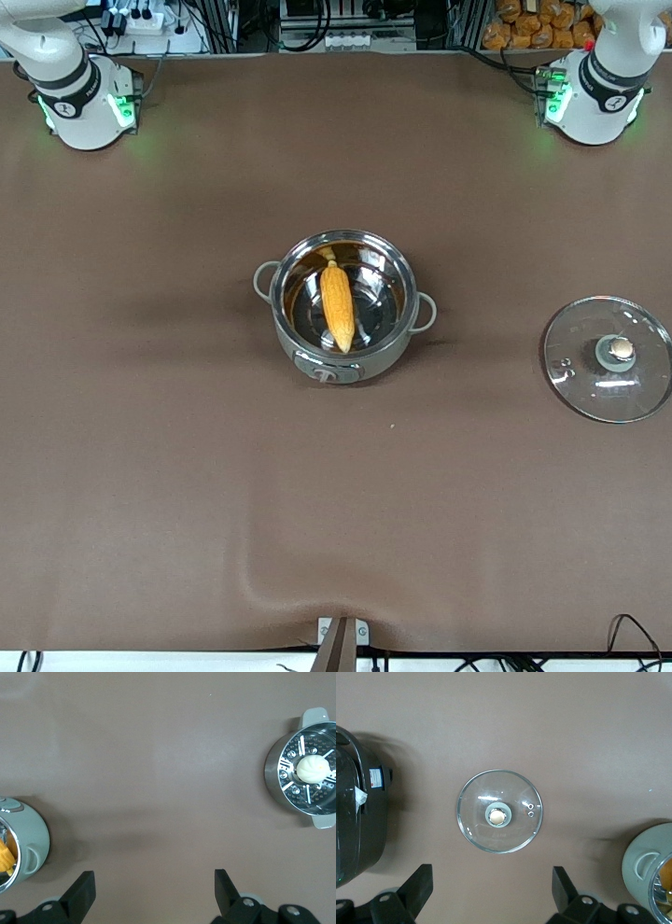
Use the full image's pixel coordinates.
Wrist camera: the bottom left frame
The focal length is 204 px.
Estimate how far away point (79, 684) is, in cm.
56.6
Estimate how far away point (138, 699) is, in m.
0.568
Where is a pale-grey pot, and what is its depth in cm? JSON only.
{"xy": [23, 842], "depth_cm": 49.0}
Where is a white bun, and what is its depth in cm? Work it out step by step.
Location: (313, 768)
Edges: (313, 755), (313, 783)
Size in the image = 783 - 755 = 28 px
Real size ≈ 7.7 cm
Distance = focal length · real size / size in the image = 204 · 7.7 / 28 = 56.1 cm
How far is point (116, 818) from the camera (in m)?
0.604
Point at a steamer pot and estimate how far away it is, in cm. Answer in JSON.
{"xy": [277, 772], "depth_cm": 50.9}
